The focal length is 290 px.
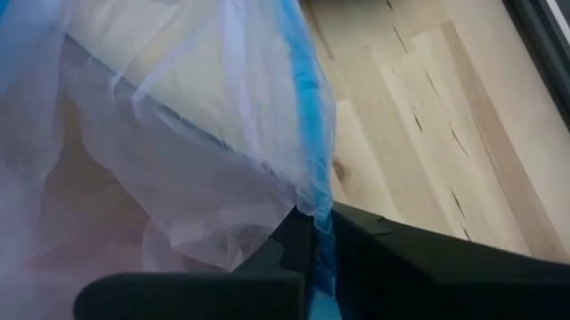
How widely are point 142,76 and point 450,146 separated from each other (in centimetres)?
32.0

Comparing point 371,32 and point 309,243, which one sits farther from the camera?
point 371,32

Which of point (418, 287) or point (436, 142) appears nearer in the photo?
point (418, 287)

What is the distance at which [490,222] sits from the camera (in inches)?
11.57

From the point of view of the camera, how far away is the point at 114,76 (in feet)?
0.910

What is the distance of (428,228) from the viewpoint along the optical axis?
11.88 inches

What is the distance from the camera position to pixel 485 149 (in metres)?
0.297

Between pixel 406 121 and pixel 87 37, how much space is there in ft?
1.105

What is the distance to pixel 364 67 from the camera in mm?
318

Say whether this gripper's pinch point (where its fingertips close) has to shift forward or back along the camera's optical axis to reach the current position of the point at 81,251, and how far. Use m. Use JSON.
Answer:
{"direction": "forward", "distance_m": 0.148}

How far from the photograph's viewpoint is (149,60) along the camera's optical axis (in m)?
0.283

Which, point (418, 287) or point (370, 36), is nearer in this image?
point (418, 287)

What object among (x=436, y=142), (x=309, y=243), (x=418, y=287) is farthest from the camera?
(x=436, y=142)

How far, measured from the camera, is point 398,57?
31.3cm

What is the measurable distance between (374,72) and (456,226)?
0.185 metres

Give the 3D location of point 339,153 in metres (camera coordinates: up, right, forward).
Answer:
(0.009, 0.059, 0.318)

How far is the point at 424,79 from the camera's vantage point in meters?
0.309

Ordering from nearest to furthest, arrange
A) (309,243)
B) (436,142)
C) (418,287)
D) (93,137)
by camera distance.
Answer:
(418,287) → (309,243) → (93,137) → (436,142)

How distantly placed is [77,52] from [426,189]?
1.249 feet

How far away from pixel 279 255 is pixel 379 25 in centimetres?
32.4

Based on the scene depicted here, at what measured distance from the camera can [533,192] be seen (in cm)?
28.9

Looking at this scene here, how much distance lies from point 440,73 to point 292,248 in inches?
12.26

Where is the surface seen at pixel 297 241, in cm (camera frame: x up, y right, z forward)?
(-2.0, 0.3, 7.2)

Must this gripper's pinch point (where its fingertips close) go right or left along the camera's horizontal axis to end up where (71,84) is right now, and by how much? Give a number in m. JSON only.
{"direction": "left", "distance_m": 0.218}

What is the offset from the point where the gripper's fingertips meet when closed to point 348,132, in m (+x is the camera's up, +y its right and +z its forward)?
(0.051, 0.059, 0.208)

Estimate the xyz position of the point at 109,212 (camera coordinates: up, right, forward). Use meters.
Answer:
(-0.048, -0.164, 0.265)

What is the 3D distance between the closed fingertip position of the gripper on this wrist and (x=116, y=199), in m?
0.232
